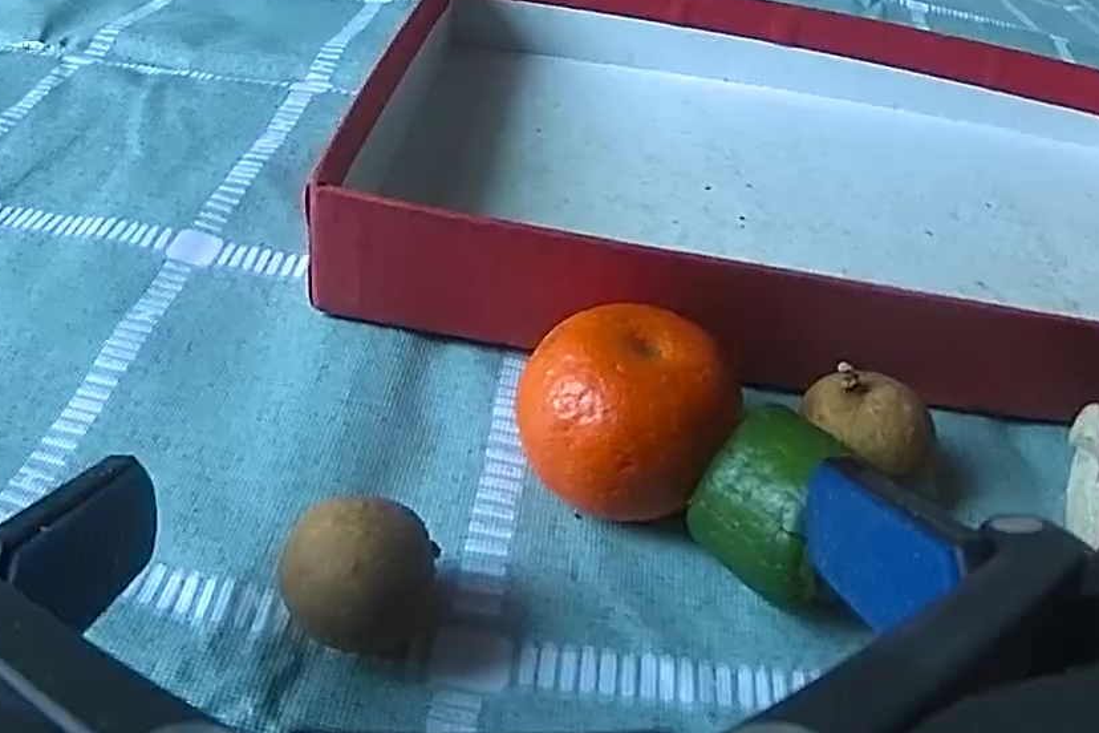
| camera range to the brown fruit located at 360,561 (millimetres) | 147 |
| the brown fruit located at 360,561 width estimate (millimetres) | 25 |
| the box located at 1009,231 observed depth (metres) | 0.300 |
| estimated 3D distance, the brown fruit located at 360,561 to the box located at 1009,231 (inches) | 10.0 |
